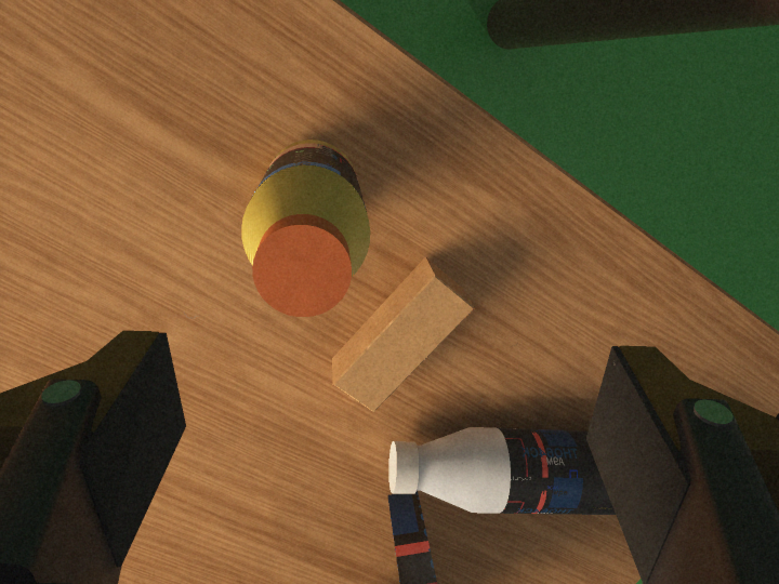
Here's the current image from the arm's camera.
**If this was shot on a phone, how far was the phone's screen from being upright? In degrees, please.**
~67°.

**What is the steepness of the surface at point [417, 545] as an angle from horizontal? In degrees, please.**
~90°.

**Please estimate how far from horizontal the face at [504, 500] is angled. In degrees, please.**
~4°.

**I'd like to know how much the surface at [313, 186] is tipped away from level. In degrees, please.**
~68°.

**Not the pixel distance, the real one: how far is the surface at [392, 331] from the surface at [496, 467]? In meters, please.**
~0.102 m.

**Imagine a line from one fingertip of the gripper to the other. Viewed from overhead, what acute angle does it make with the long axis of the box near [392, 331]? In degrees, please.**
~50°.

